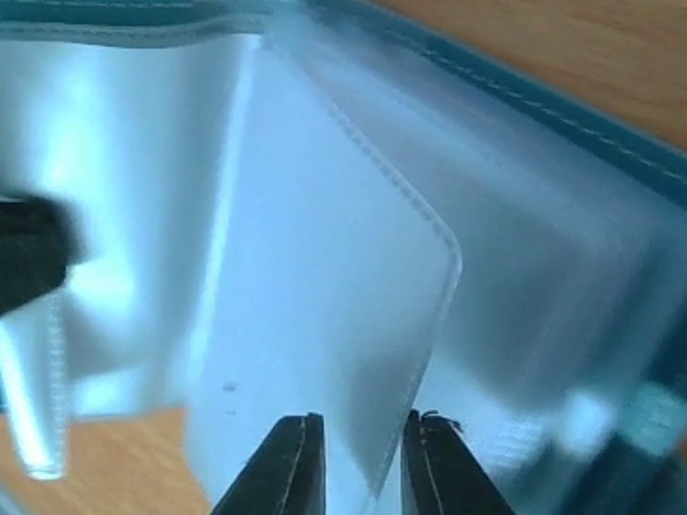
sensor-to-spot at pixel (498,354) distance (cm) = 9.8
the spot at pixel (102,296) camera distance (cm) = 13.0
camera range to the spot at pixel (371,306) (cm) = 9.4
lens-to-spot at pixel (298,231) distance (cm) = 10.6
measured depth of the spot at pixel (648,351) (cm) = 9.5
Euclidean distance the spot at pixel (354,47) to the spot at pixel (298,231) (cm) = 2.8
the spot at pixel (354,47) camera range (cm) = 10.4
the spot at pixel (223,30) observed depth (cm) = 10.7
